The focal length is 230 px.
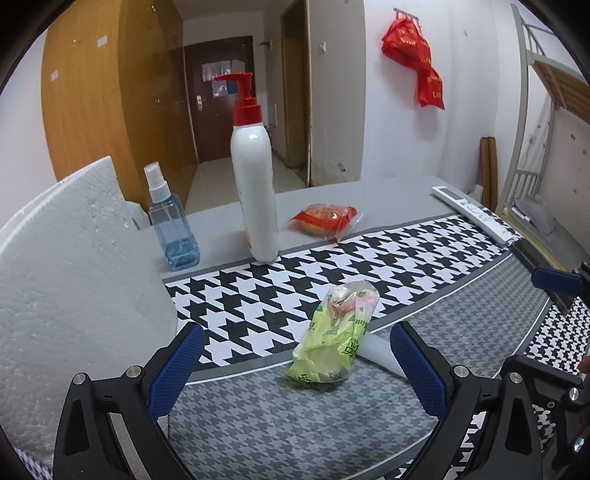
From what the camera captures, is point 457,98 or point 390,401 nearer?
point 390,401

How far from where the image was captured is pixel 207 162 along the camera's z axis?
3201mm

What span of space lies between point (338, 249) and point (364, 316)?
13.3cm

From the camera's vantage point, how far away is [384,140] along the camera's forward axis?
3.776ft

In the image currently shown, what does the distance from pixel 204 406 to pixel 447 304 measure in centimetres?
24.1

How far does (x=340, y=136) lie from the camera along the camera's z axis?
4.437 ft

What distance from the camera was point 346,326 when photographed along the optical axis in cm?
13.9

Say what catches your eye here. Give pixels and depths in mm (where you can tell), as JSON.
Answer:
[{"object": "pump bottle", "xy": [256, 185], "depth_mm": 195}, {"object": "spray bottle", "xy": [172, 225], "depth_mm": 221}, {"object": "red snack packet", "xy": [325, 218], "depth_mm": 282}, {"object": "tablecloth", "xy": [332, 417], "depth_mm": 129}, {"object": "white foam box", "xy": [66, 281]}, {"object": "green packet", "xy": [334, 334], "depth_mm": 136}]

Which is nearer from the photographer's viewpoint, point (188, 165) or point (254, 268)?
point (254, 268)

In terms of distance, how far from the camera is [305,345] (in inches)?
5.58

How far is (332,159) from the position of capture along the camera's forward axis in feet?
5.126

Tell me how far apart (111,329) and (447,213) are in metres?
0.460

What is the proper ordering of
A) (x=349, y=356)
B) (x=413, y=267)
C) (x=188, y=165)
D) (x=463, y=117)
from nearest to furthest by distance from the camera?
(x=349, y=356), (x=413, y=267), (x=463, y=117), (x=188, y=165)

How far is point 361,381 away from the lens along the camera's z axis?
148 mm

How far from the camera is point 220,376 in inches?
6.09

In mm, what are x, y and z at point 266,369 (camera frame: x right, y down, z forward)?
(-23, 88, 160)

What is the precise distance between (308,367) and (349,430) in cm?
5.8

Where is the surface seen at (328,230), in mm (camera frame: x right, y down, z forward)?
(38, -31, 270)
